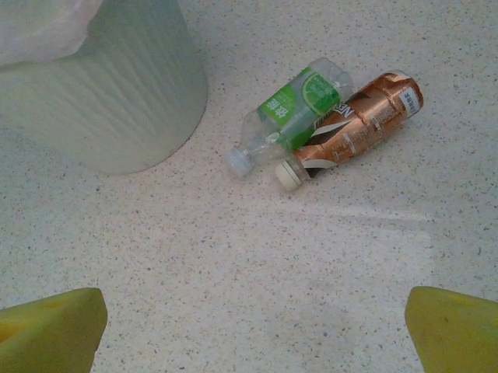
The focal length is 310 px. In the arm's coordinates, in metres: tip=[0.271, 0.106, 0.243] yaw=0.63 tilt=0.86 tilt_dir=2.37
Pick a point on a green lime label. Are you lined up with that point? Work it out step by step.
Green lime label: pixel (320, 96)
Going straight down, the gripper lands at: (297, 310)
Offset right in the picture ≈ 0.040 m
Offset up in the picture ≈ 0.208 m
Picture right, in the arm's axes = (cos(yaw), sin(yaw)) = (cos(0.63), sin(0.63)) = (0.808, 0.589)
Picture up, in the arm's axes = (-sin(yaw), cos(yaw)) = (-0.589, 0.808)
Move = offset right × picture right + offset up × picture up = 0.040 × (0.808, 0.589) + 0.208 × (-0.589, 0.808) = (-0.090, 0.192) m
New position = tip + move = (0.271, 0.106) + (-0.090, 0.192) = (0.181, 0.298) m
Length of the move = √((-0.090)² + 0.192²) = 0.212 m
Lined up (within 0.02 m)? 0.212 ≥ 0.02, so no
